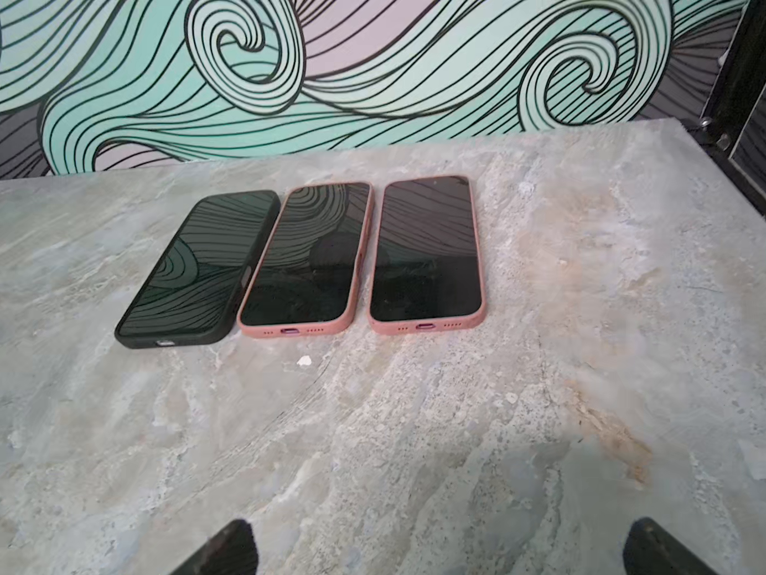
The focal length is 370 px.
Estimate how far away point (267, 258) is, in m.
0.270
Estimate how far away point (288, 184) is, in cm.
35.3
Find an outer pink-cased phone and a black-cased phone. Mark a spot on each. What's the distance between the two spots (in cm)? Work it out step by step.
Outer pink-cased phone: at (428, 253), depth ≈ 26.0 cm
Black-cased phone: at (201, 271), depth ≈ 26.8 cm
Offset in the image plane ≈ 16.4 cm
Depth offset = 26.8 - 26.0 = 0.8 cm
Straight-line distance = √(offset in the image plane² + depth offset²) = √(16.4² + 0.8²) = 16.4 cm
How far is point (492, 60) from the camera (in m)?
0.369
